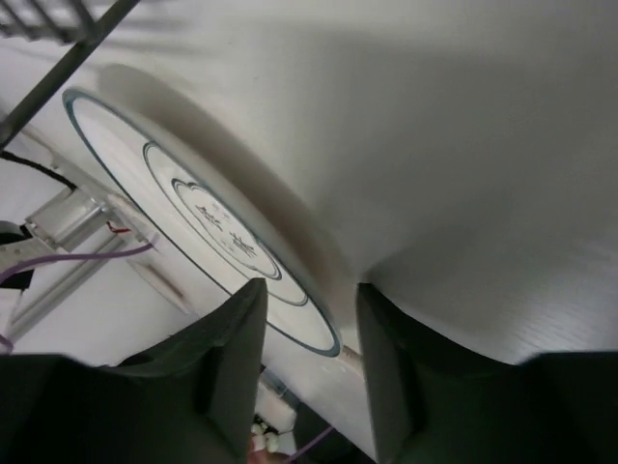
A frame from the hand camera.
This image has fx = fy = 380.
Say whether the point at (98, 195) is located less than 30 centimetres from the camera that shot this. Write 1 for yes and 0 for no. 0
From where this photo was taken, how far away is the point at (554, 321)? [cm] Spell it out. Nine centimetres.
Say which is nearer to the lens: the point at (203, 93) or the point at (51, 340). The point at (203, 93).
I want to know how far the point at (137, 289) is from the camera. [cm] Spell it out. Ninety-one centimetres.
Tell me the distance from the camera to the point at (360, 28). [cm] Spell it out. Six centimetres.
What's the camera's distance to the point at (207, 363)? [cm] Spell it out. Seven centimetres.
